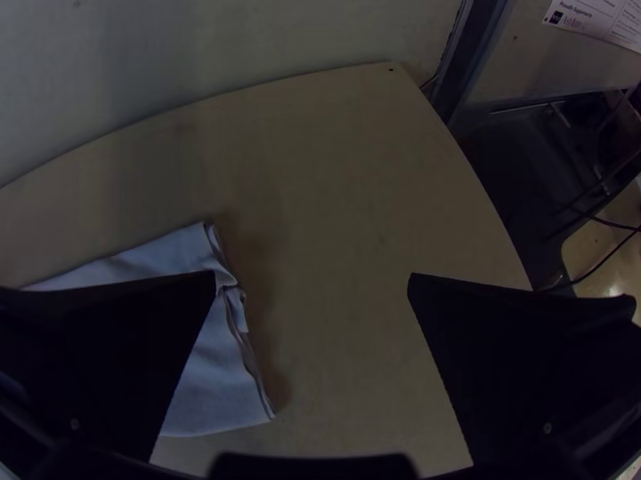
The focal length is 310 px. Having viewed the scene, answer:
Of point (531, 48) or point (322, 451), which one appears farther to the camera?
point (531, 48)

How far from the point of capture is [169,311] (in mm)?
76

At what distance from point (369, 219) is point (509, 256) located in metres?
0.16

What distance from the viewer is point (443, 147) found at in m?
0.33

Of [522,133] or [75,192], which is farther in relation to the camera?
[522,133]

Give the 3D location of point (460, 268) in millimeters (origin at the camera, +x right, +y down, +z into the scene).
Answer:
(140, 32, 284)

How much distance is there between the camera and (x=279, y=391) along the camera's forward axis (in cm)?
24.2

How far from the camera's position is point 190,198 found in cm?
29.7

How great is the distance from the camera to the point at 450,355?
81 millimetres

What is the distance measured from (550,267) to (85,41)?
174.5 cm

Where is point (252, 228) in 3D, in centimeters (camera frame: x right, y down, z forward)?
(-6.5, -1.1, 29.0)

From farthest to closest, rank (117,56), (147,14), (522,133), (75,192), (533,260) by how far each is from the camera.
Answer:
(522,133) → (533,260) → (75,192) → (117,56) → (147,14)

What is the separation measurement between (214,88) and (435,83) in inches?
14.86

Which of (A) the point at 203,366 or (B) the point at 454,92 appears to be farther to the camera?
(B) the point at 454,92

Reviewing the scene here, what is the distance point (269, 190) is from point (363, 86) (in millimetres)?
192

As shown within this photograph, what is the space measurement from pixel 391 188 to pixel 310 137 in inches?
4.17

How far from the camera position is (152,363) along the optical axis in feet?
0.22

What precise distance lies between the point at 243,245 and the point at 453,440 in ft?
0.92

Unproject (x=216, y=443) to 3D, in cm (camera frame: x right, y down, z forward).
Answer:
(-9.0, 18.8, 22.0)

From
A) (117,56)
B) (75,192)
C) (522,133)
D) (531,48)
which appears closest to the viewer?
(117,56)

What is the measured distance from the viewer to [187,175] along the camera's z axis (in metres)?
0.30

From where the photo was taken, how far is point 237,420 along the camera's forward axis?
22.9 cm

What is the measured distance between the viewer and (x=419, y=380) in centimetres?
24.8
